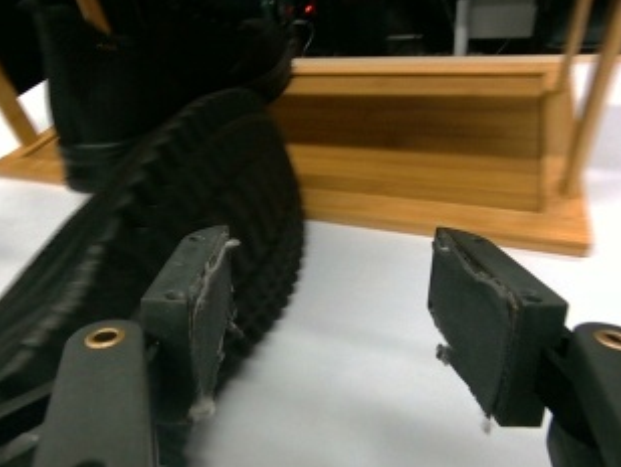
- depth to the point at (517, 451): 15.7 cm
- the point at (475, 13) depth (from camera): 145.6 cm
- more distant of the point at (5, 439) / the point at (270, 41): the point at (270, 41)
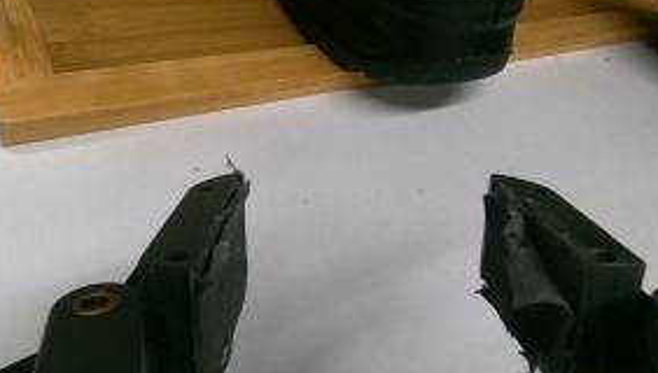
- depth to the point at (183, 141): 17.2 cm
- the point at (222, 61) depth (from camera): 19.1 cm
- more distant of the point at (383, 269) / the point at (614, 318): the point at (383, 269)
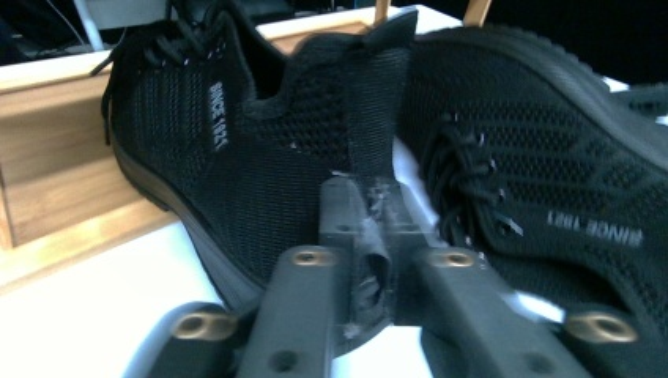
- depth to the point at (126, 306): 17.0 cm
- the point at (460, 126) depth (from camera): 20.9 cm
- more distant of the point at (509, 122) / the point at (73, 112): the point at (73, 112)
